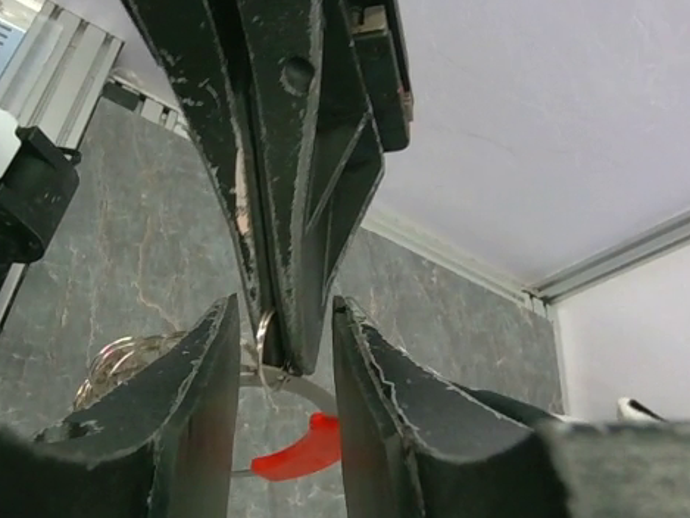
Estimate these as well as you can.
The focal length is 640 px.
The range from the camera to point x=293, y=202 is 16 centimetres.
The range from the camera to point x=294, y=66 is 16 centimetres.
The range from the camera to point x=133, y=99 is 68 centimetres.
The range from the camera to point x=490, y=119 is 75 centimetres.
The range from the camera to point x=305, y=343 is 18 centimetres.
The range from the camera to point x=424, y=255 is 86 centimetres.
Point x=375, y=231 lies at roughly 82 centimetres from the camera.
